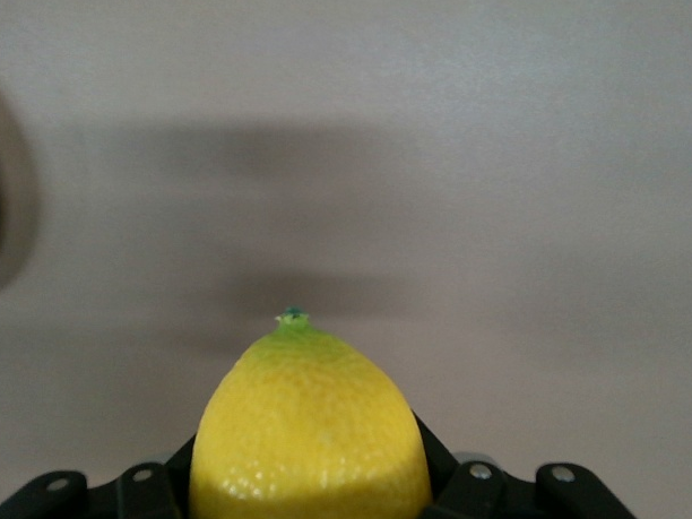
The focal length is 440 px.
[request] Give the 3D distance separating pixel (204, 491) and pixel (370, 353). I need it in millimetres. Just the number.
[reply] 214
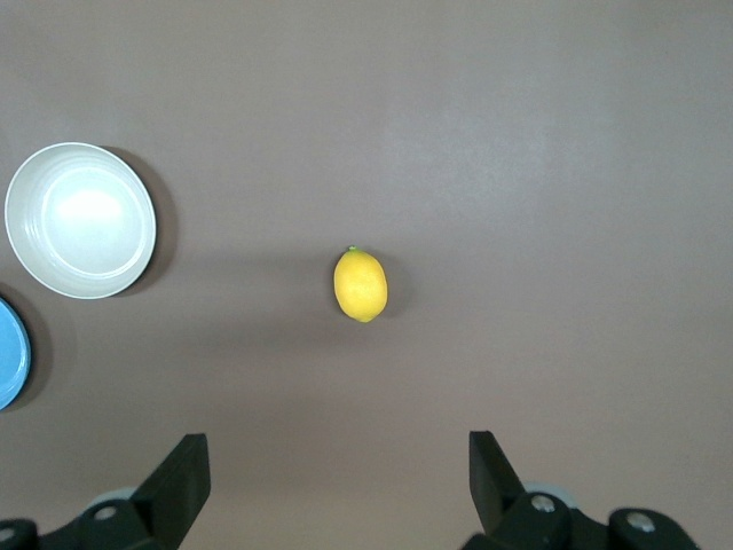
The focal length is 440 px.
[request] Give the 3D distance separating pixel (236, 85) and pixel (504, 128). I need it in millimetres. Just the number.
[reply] 332
